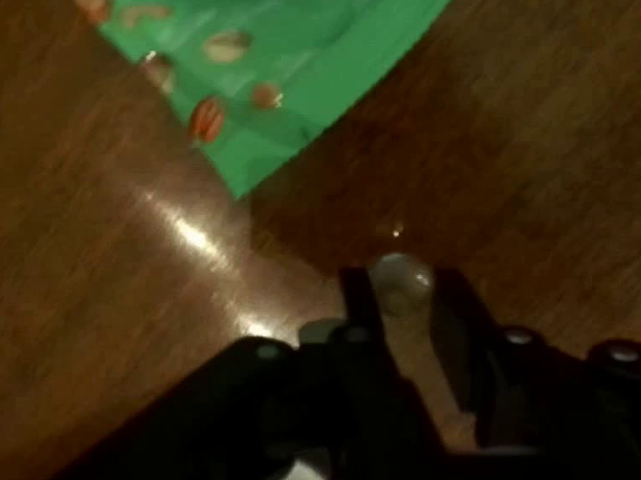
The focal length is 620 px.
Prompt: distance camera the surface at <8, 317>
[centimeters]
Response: 19.3 cm.

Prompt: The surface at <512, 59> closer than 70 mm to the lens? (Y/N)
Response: N.

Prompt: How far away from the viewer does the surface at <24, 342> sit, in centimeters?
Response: 19.5 cm.

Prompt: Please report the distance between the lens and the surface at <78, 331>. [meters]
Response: 0.195 m.

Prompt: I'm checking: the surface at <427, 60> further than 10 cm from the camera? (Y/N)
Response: Y.

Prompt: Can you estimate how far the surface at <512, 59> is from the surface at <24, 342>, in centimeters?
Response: 17.2 cm.

